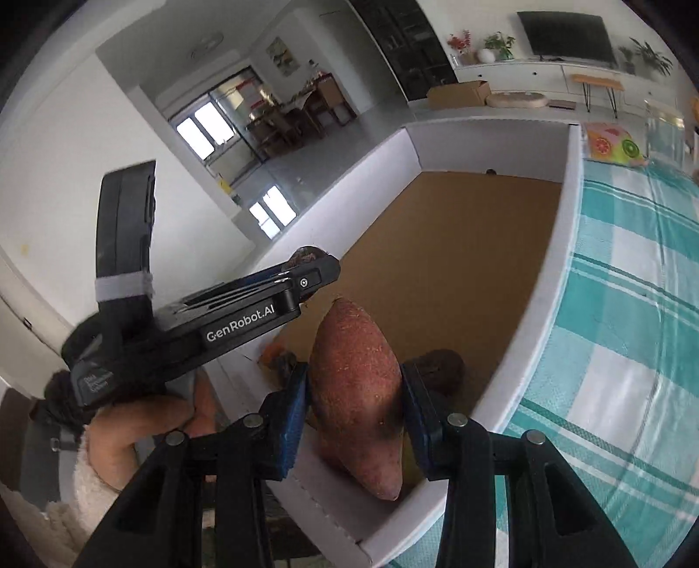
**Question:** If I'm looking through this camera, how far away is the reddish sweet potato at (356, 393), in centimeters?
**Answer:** 9.5 cm

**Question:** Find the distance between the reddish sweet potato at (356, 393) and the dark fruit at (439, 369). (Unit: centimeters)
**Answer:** 12.6 cm

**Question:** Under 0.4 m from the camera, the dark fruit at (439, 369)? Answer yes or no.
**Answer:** Yes

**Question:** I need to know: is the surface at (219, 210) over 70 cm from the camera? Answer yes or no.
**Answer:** Yes

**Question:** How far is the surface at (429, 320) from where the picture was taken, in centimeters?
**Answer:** 26.3 cm

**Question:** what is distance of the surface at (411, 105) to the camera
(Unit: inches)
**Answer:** 102.8 in

